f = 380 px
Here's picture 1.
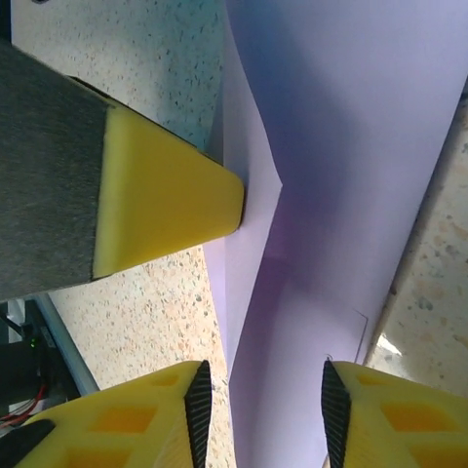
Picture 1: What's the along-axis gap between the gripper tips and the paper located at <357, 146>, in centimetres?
3.7
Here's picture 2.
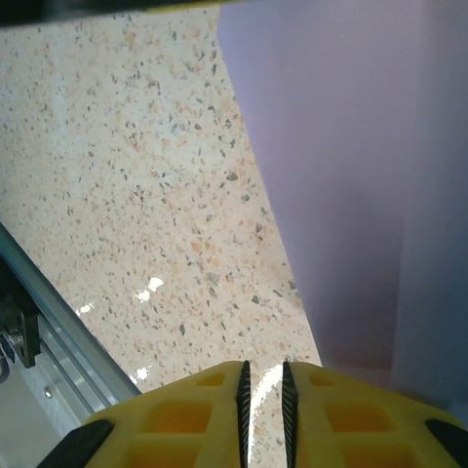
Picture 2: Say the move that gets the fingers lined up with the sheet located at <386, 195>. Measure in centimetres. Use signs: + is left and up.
[-2.7, 4.3]
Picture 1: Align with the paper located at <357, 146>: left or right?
right
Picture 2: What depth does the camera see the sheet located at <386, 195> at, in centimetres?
8.5
